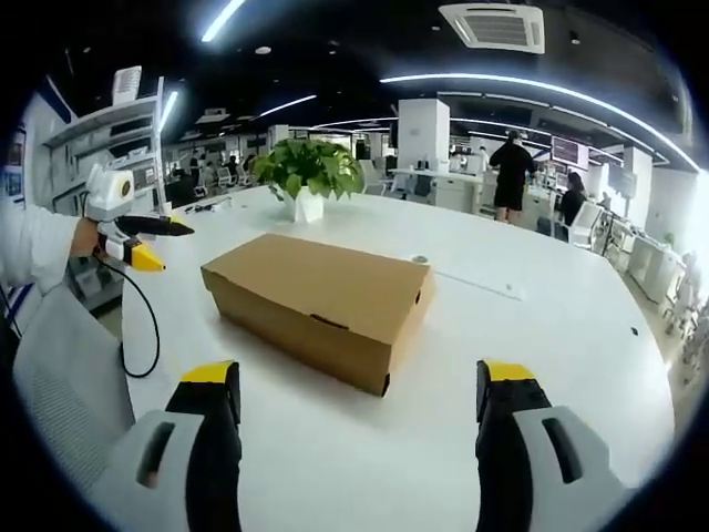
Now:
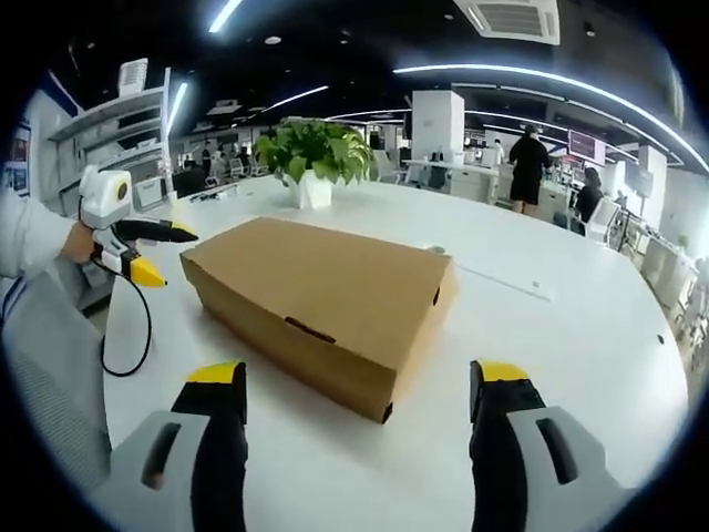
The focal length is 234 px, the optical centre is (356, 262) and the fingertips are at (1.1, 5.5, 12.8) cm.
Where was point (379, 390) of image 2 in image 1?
[377, 363]
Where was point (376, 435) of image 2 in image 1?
[376, 405]
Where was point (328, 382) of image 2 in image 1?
[336, 364]
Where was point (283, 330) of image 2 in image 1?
[298, 322]
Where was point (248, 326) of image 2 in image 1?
[265, 324]
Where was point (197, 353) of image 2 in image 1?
[220, 354]
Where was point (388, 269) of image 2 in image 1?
[381, 278]
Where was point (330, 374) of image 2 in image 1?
[339, 355]
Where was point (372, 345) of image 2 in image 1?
[370, 328]
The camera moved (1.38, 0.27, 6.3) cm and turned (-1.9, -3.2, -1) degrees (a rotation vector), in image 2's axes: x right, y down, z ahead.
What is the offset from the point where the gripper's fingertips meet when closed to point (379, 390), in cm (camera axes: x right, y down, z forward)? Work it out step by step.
Match in image 1: (377, 363)
Lens distortion: too large to triangulate
Depth by eye: about 13.3 cm
Right of the camera: about 1.5 cm
Down from the camera: about 8.2 cm
Offset = (right, down, depth) - fingertips = (1.5, 8.2, 13.3) - (1.1, 5.5, 12.8) = (0.4, 2.7, 0.5) cm
Is that point where the fingertips would close? no
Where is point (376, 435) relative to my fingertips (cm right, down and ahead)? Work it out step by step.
Match in image 1: (376, 405)
Lens distortion: too large to triangulate
Depth by eye: about 15.1 cm
Right of the camera: about 1.6 cm
Down from the camera: about 14.0 cm
Offset = (right, down, depth) - fingertips = (1.6, 14.0, 15.1) - (1.1, 5.5, 12.8) = (0.5, 8.5, 2.3) cm
Is that point where the fingertips would close? no
